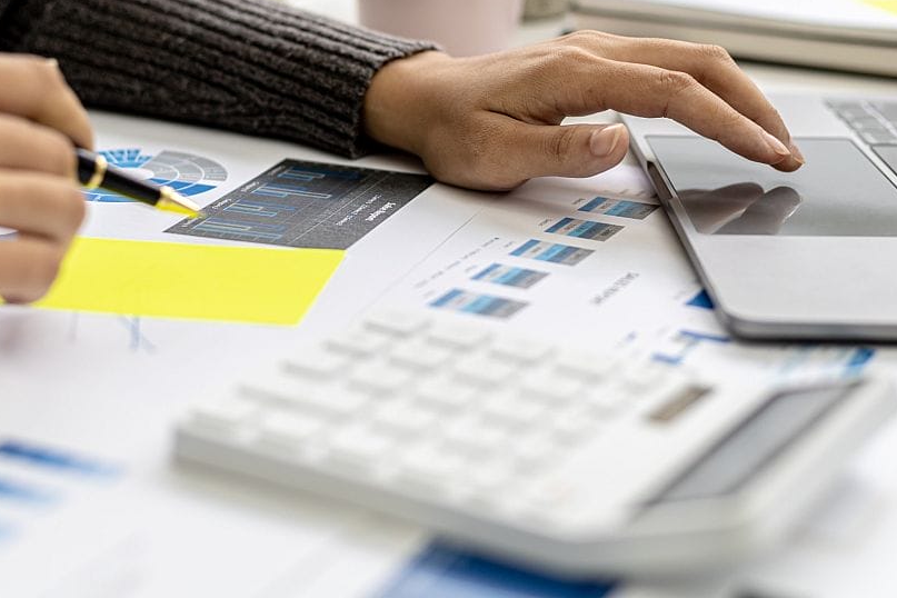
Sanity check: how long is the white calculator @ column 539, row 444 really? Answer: 7.5 inches or so.
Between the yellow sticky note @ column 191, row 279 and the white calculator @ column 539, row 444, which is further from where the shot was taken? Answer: That would be the yellow sticky note.
